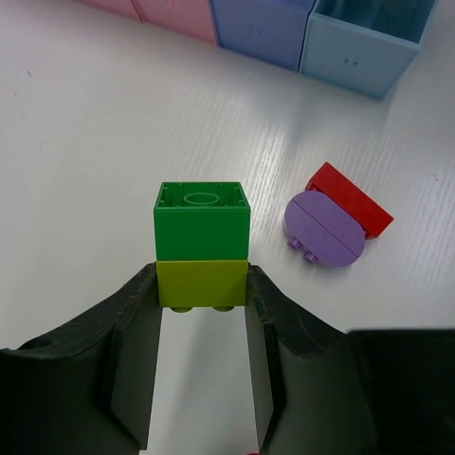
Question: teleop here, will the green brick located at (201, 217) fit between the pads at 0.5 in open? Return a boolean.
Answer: false

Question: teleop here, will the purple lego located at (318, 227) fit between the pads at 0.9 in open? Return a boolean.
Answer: false

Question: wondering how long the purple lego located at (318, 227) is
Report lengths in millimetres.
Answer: 61 mm

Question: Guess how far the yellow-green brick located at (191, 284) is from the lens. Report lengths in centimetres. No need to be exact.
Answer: 13 cm

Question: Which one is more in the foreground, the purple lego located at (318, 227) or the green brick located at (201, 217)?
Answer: the green brick

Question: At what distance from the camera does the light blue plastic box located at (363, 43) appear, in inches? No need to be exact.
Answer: 10 in

